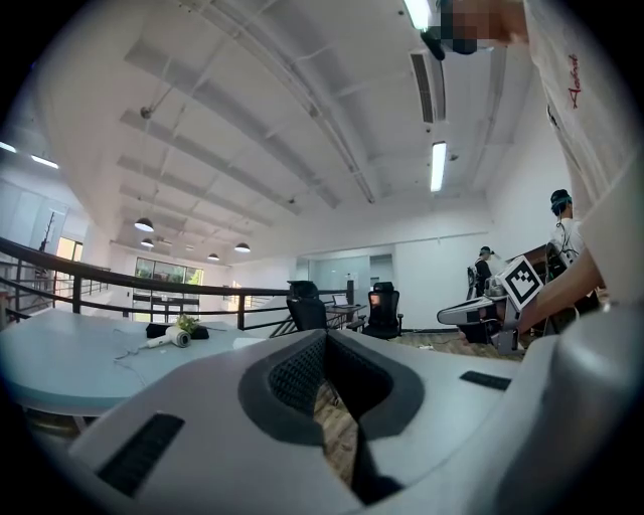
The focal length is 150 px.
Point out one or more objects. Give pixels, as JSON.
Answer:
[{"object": "hair dryer", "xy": [172, 340]}]

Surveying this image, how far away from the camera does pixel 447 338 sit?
2.316 meters

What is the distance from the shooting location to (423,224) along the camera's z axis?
10.982 ft

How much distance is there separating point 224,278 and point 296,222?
4.995 m

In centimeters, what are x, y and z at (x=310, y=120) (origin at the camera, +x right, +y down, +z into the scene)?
(-23.7, -225.4, 204.5)

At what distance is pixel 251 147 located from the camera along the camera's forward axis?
8.501 feet

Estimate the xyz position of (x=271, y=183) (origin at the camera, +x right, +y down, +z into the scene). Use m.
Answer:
(-1.475, -1.968, 3.847)

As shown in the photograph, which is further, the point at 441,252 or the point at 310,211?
the point at 310,211

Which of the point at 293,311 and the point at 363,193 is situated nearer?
the point at 293,311

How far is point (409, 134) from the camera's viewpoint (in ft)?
6.631

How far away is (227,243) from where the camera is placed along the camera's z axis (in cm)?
693.1

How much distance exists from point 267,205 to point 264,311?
4.175 meters

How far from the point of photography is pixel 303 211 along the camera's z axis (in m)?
5.359

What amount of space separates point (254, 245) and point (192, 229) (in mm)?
2744

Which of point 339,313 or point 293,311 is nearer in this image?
point 293,311

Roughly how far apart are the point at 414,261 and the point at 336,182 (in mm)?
2783

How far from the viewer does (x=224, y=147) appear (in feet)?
8.152

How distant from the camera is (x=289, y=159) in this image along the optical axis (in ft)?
9.590
